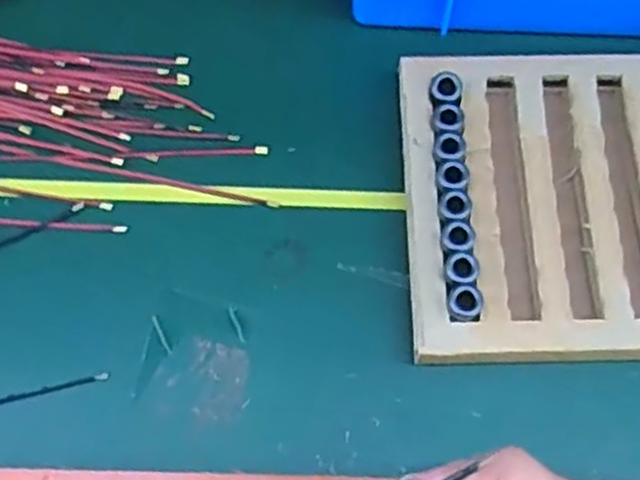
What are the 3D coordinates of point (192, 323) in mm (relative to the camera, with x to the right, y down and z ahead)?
(-66, 44, 418)

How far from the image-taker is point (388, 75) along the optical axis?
1.548 feet

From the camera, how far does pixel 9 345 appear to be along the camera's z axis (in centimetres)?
41.6

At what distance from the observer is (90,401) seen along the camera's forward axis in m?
0.402

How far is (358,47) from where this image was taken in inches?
18.92

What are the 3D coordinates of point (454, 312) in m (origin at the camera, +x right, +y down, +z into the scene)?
(0.067, 0.036, 0.389)

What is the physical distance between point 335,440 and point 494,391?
0.084m

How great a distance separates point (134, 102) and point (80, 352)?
0.493 feet

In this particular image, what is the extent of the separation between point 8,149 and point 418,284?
24.5 centimetres

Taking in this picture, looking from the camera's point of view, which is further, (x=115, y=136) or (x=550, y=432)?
(x=115, y=136)

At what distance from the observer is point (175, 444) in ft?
1.292

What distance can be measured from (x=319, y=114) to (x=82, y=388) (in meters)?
0.199

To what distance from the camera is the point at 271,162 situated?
453 mm

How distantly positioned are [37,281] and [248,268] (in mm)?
111

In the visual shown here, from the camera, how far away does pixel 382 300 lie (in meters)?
0.419

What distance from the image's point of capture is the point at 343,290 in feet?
1.391

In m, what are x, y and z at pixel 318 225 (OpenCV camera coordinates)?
(-0.001, -0.008, 0.436)

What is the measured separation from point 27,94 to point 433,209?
0.240 m

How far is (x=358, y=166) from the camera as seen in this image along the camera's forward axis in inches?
17.61

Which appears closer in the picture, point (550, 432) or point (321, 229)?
point (550, 432)
